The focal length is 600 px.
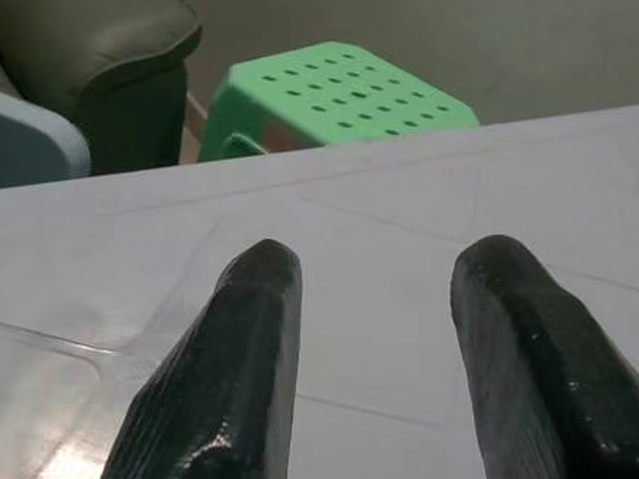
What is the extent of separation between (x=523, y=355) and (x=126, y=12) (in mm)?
876

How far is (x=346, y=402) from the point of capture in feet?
0.641

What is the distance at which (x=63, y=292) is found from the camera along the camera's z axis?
0.648 ft

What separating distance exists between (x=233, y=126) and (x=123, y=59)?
0.723 feet

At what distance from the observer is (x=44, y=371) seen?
17.4 centimetres

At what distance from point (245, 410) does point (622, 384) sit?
0.040m

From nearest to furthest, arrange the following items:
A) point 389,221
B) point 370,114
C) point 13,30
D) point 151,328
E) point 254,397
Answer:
point 254,397
point 151,328
point 389,221
point 370,114
point 13,30

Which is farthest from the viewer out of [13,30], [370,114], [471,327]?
[13,30]

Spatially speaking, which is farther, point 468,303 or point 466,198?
point 466,198

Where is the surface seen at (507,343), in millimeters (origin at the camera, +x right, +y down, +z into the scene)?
(24, 13, 75)

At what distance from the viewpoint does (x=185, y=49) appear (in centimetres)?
84.2

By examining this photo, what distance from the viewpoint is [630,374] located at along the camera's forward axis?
0.065 metres

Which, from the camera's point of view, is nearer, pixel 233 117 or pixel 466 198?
pixel 466 198

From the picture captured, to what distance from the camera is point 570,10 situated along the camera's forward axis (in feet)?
2.476

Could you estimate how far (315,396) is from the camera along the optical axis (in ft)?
0.636

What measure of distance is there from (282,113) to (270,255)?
57.3cm

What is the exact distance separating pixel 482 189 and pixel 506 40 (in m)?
0.555

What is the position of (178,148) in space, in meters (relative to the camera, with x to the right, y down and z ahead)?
(-0.224, -0.145, 0.939)

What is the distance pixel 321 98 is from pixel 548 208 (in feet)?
1.345

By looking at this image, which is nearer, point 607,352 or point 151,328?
point 607,352

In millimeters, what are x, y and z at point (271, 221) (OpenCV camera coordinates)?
(-20, -8, 255)

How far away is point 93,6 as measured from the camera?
0.828m

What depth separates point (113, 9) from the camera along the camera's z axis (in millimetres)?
827
